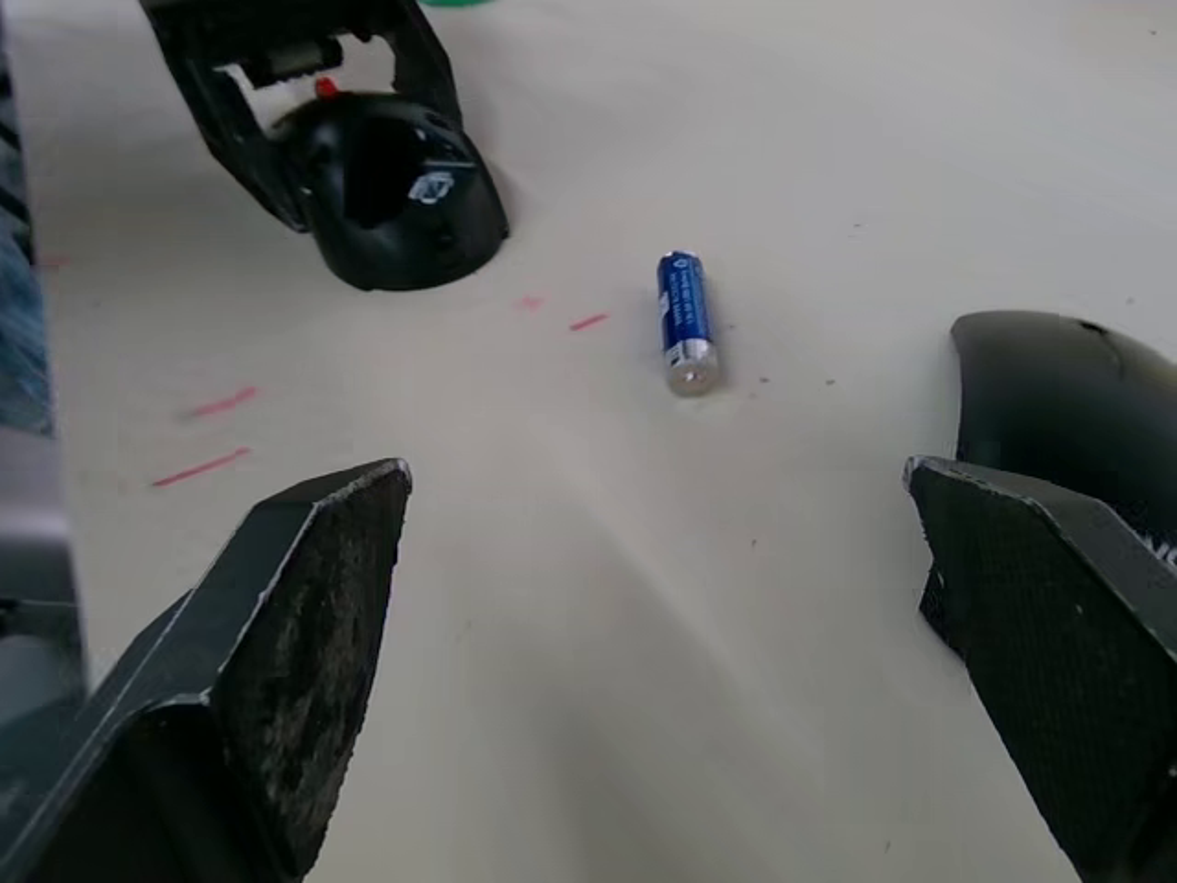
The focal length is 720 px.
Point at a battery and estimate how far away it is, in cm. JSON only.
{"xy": [688, 344], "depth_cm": 18.2}
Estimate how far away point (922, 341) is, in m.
0.20
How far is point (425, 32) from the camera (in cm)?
26.0
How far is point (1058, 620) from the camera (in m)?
0.07
